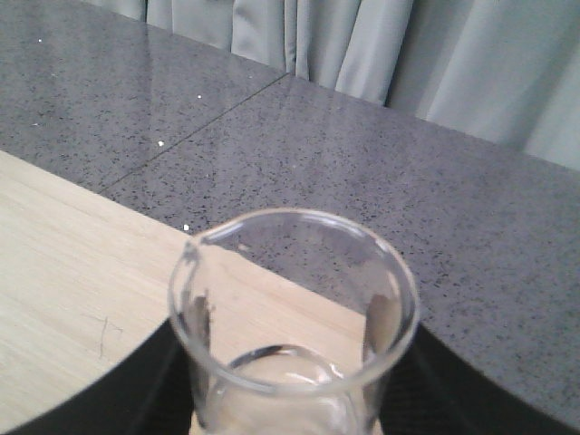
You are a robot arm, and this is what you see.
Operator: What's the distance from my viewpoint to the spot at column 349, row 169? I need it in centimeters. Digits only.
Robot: 37
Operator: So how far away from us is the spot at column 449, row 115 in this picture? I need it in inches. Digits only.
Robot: 19
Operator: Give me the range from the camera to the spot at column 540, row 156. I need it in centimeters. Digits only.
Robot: 48
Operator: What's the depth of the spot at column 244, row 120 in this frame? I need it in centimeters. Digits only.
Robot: 41
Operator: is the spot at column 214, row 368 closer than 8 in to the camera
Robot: Yes.
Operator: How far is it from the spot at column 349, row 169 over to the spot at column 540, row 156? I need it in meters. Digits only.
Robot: 0.24
